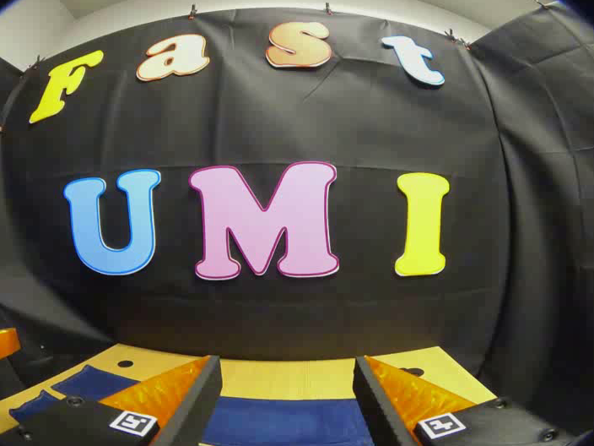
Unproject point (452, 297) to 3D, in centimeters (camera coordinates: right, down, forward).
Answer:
(46.2, 24.0, 67.3)

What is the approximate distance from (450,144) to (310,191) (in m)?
0.443

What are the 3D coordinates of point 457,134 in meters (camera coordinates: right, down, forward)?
(0.466, -0.296, 0.646)

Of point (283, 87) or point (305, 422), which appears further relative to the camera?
point (283, 87)

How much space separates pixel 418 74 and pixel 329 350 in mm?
932

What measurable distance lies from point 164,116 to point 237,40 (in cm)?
31.7

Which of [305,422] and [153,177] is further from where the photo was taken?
[153,177]

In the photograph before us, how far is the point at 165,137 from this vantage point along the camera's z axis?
582mm

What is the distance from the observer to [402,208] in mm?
632

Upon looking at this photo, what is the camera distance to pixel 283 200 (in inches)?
23.43

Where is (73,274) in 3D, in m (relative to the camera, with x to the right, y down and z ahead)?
(-0.650, 0.161, 0.576)

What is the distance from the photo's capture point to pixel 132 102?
0.568 m

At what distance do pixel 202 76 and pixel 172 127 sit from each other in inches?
6.83

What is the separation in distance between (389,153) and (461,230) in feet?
1.042

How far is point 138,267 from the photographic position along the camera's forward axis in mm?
595

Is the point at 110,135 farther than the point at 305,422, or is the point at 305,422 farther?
the point at 110,135

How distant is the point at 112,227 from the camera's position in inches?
23.14

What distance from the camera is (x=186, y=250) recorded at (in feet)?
1.978

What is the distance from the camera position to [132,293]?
1.978 ft

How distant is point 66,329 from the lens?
56.7cm

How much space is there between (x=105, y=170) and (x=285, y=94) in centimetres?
51.3
